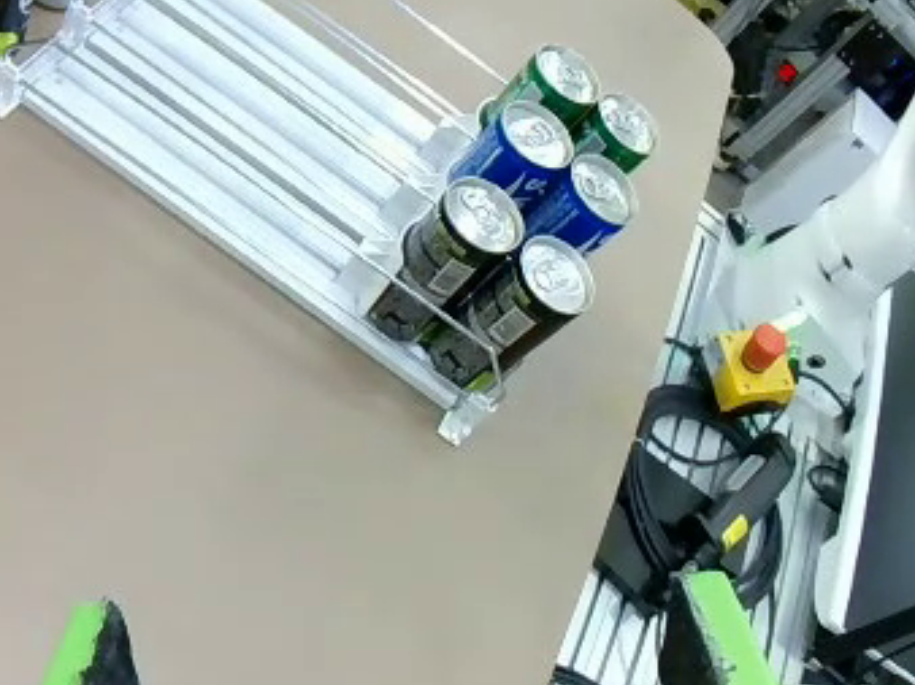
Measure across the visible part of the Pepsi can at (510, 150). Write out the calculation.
Physical span ≈ 5.4 cm
Opposite edges: (484, 131), (556, 183)
Span in pixels = √((556 − 484)² + (183 − 131)²) = 89 px
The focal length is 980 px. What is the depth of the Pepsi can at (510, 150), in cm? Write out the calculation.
Distance from the camera = focal length × physical span ÷ span in pixels = 980 × 5.4 ÷ 89 = 59.5 cm
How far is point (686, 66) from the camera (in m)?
0.987
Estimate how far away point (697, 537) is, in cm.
84.0
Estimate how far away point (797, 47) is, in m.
2.518
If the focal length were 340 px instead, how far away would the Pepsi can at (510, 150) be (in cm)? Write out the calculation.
Distance from the camera = focal length × physical span ÷ span in pixels = 340 × 5.4 ÷ 89 = 20.6 cm
